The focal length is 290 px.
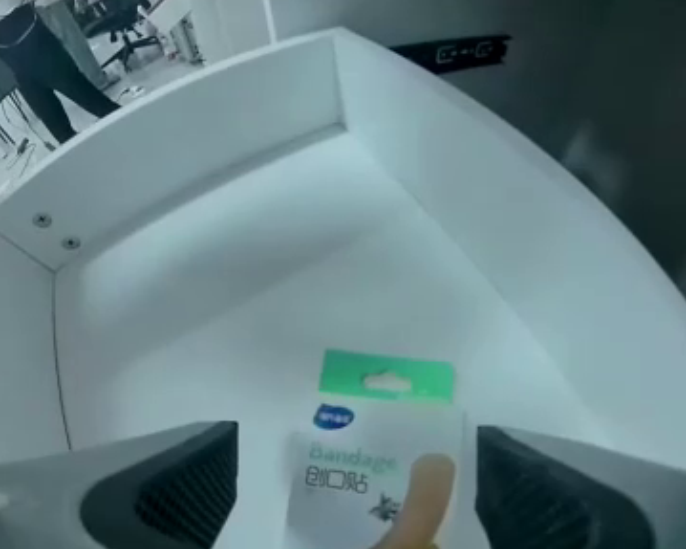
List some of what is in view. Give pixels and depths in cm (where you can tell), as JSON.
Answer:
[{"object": "open drawer", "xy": [218, 127], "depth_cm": 17.3}, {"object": "bandage packet", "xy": [373, 452]}]

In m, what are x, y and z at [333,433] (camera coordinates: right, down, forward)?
(-0.005, 0.071, 0.121)

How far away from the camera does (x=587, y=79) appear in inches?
9.81

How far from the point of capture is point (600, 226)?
8.3 cm

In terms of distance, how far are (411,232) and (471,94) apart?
18.7 centimetres

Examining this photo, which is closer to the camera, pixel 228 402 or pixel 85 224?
pixel 228 402

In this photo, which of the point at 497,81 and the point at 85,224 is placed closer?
the point at 85,224

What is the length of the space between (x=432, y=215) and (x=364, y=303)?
6.9cm

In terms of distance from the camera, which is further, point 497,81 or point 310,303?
point 497,81

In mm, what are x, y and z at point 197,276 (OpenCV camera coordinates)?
(-87, 1, 165)

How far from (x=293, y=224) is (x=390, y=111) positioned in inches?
3.48

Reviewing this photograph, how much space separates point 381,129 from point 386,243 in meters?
0.074

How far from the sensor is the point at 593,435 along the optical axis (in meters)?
0.109

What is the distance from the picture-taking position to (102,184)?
0.158 meters

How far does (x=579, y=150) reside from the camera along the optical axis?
299mm

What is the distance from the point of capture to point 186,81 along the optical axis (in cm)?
14.4

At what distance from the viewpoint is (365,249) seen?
16.5cm

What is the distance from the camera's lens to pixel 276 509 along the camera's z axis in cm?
10.7
